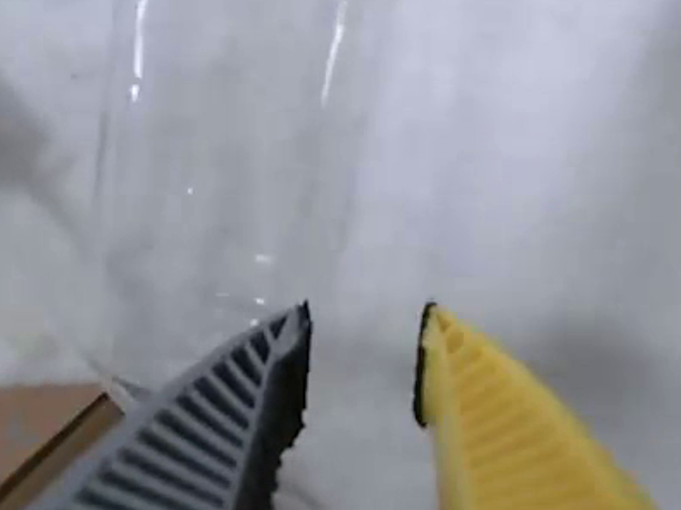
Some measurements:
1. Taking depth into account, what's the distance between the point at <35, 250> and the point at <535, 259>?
Approximately 0.118 meters.
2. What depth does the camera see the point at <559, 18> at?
Approximately 0.144 meters.
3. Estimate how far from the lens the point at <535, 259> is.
Approximately 0.161 meters.
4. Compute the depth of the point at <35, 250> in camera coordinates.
Approximately 0.195 meters.
